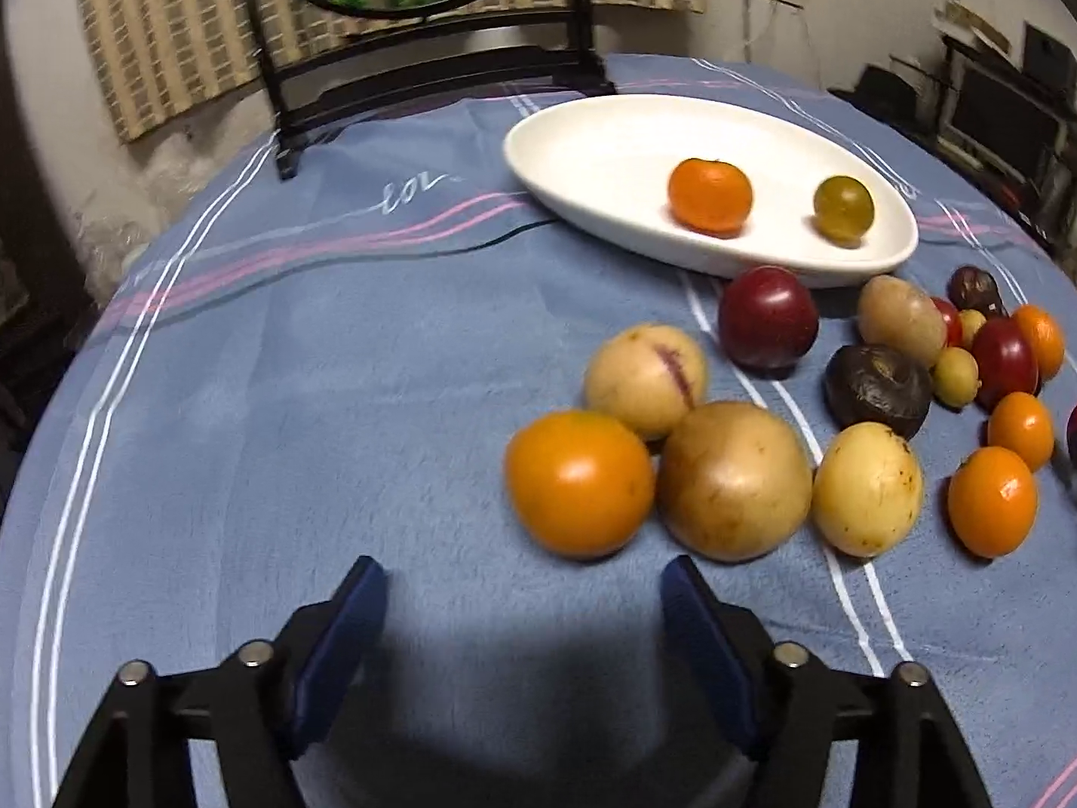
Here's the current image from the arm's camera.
### Before the grasp: does the round orange citrus fruit near 578,473 fit within a 70 millimeters grip aperture?
Yes

### Given the round orange citrus fruit near 578,473 and the white oval plate, return the one closer to the camera.
Should be the round orange citrus fruit.

